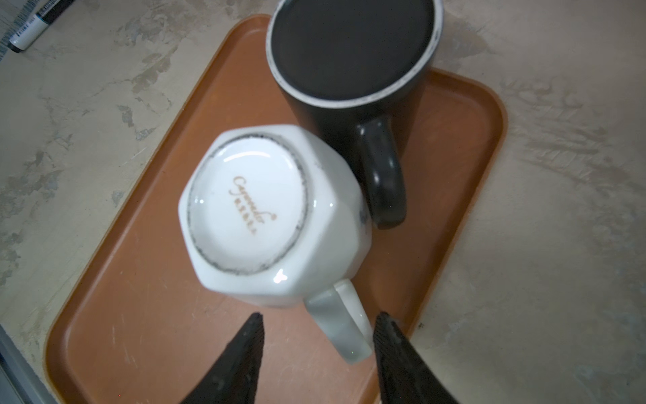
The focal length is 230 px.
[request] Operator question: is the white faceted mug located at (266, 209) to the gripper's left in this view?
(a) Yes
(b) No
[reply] a
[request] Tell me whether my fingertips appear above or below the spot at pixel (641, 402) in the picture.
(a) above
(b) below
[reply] a
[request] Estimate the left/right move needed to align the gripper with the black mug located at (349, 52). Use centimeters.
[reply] 1.5 centimeters right
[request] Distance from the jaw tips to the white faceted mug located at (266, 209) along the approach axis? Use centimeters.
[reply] 0.7 centimeters
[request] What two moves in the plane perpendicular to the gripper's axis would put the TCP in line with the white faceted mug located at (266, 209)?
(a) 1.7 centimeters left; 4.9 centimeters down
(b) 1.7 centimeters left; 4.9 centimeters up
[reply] b
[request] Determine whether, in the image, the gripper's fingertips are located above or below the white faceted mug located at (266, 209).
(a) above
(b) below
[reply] b
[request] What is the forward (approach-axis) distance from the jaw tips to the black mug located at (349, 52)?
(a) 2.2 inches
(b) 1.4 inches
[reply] a
